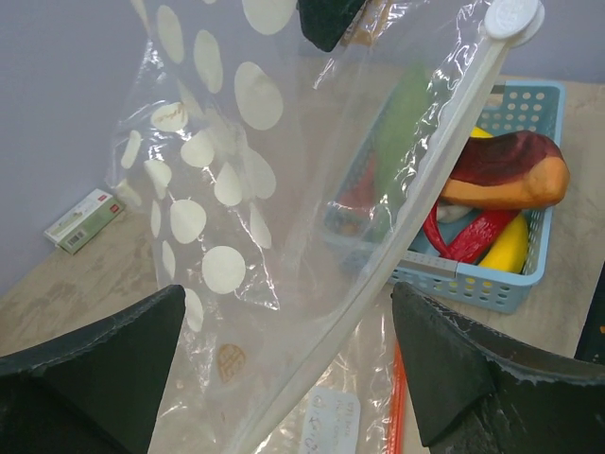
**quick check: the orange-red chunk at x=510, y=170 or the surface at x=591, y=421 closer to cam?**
The surface at x=591, y=421

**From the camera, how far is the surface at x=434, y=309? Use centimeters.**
Approx. 11.0 centimeters

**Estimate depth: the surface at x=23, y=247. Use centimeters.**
Approx. 58.5 centimeters

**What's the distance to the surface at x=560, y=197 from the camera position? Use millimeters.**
Approx. 306 millimeters

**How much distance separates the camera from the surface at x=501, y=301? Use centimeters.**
Approx. 34.7 centimeters

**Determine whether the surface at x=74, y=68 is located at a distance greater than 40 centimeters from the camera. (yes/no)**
Yes

